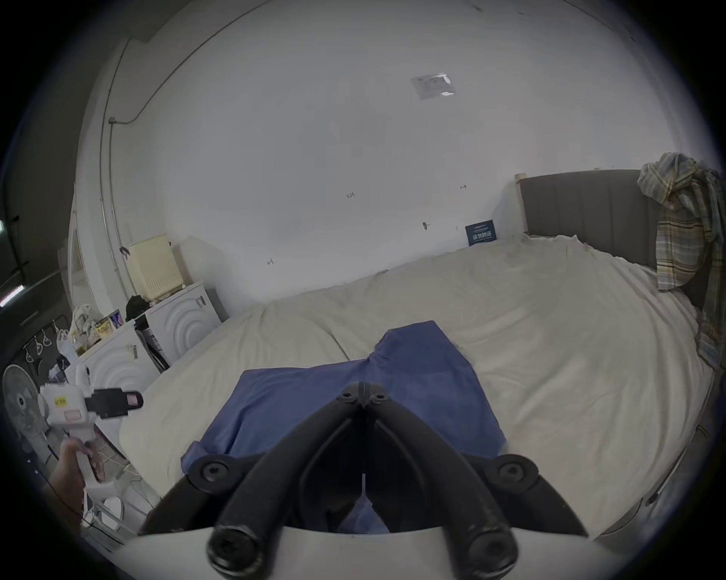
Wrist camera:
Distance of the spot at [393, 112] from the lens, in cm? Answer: approximately 90 centimetres
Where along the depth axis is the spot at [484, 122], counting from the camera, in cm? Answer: approximately 84 centimetres
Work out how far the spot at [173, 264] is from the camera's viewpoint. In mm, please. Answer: approximately 1269 millimetres
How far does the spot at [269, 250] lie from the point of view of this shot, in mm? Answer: approximately 1286 millimetres
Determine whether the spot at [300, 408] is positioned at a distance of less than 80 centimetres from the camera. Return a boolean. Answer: true
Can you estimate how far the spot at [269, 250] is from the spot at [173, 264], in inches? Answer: approximately 36 inches
